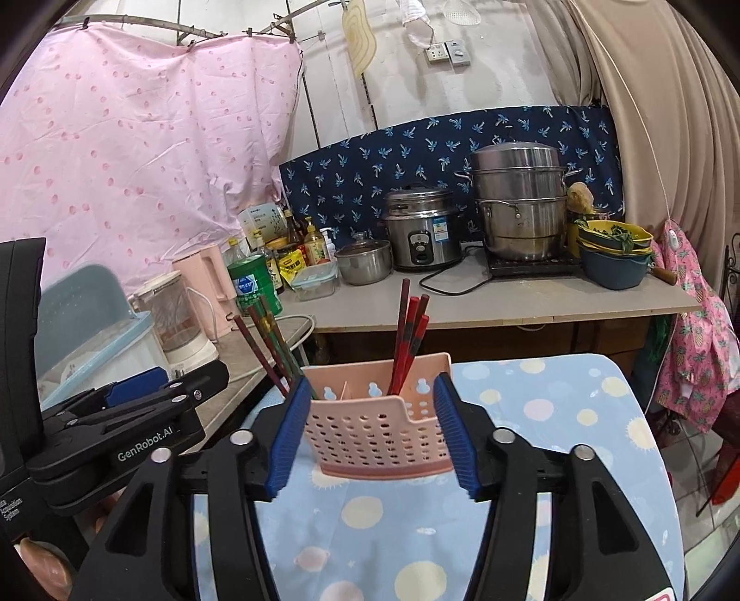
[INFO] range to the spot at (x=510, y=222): 0.66 m
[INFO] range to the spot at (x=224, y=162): 0.87 m
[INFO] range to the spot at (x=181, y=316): 0.56 m
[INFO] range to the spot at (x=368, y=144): 1.00 m
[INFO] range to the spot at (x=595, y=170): 0.70 m
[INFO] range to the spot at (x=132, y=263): 0.56 m
